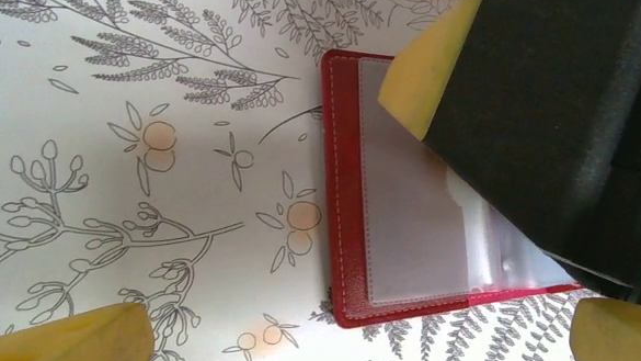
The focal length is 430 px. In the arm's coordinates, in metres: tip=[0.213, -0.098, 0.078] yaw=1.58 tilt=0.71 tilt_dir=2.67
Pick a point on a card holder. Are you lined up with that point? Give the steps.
Card holder: at (348, 228)
Going straight down, the gripper lands at: (293, 286)
Offset right in the picture ≈ 0.019 m
Offset up in the picture ≈ 0.021 m
Picture right, in the arm's axes = (cos(yaw), sin(yaw)) = (cos(1.58), sin(1.58)) = (-0.009, 1.000)
Picture up, in the arm's axes = (-sin(yaw), cos(yaw)) = (-1.000, -0.009)
Move = offset right × picture right + offset up × picture up = 0.019 × (-0.009, 1.000) + 0.021 × (-1.000, -0.009) = (-0.021, 0.019) m
Target = tip + move = (0.213, -0.098) + (-0.021, 0.019) = (0.192, -0.079) m
Length of the move = √((-0.021)² + 0.019²) = 0.028 m
Lined up (within 0.02 m)? 0.028 ≥ 0.02, so no
